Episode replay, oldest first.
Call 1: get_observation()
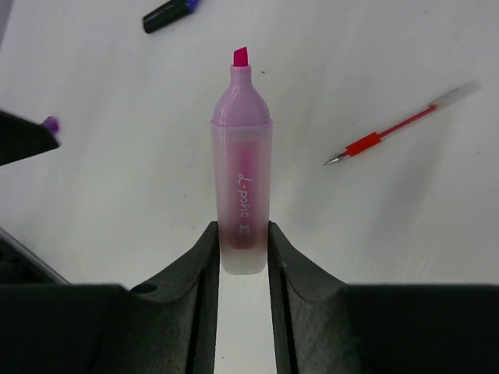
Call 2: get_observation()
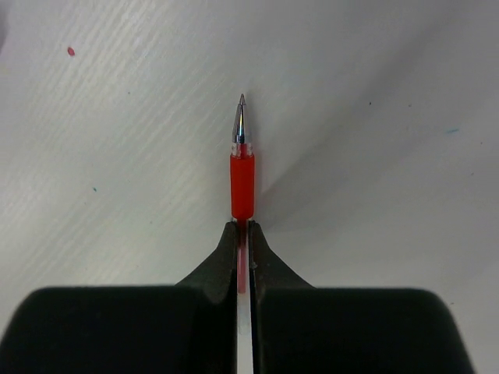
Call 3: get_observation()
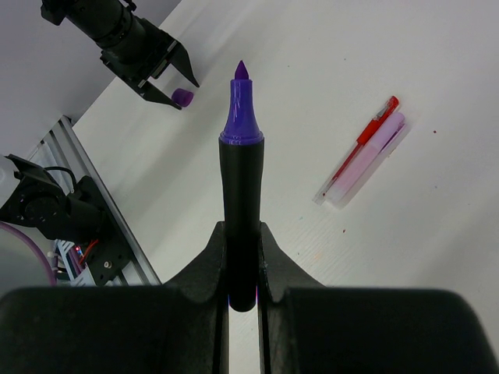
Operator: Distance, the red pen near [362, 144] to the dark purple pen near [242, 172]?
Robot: 26.4cm
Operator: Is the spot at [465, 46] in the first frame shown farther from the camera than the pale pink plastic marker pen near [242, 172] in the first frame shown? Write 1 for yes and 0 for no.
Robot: 1
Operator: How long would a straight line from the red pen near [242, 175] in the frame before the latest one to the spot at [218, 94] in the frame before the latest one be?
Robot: 3.4cm
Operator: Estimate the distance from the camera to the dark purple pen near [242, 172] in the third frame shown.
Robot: 10.9cm
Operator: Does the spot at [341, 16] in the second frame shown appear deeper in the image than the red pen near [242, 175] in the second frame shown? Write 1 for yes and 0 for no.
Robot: 0
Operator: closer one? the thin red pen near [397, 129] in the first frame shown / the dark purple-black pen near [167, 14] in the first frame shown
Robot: the thin red pen
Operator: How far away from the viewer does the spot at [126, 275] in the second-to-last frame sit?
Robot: 17.0cm
